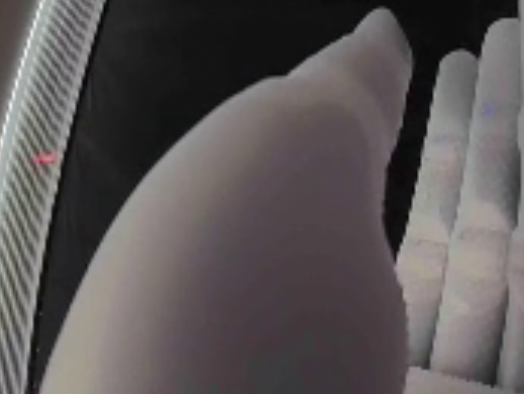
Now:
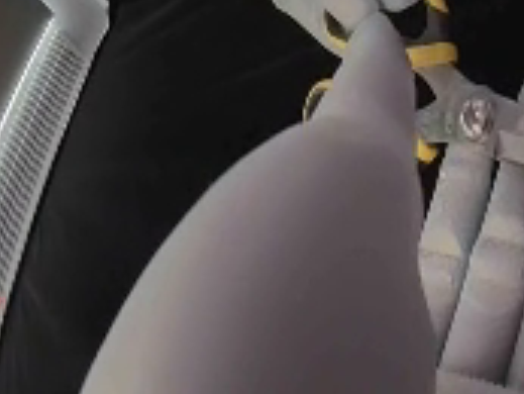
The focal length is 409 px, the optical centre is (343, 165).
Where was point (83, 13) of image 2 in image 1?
out of view
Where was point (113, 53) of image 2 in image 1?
out of view
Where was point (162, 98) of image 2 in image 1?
out of view
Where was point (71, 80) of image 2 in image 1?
out of view
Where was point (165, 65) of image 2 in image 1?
out of view
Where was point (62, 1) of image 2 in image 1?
out of view
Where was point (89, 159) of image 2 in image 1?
[137, 12]
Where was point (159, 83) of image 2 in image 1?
out of view
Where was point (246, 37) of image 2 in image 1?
out of view
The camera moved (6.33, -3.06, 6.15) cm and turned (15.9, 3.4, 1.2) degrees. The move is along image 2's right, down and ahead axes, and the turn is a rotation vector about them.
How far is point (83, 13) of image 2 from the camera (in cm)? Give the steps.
Match in image 1: out of view, so can't triangulate
Estimated depth ≈ 143.4 cm
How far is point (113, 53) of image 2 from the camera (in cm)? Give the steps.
Match in image 1: out of view, so can't triangulate
Estimated depth ≈ 140.6 cm
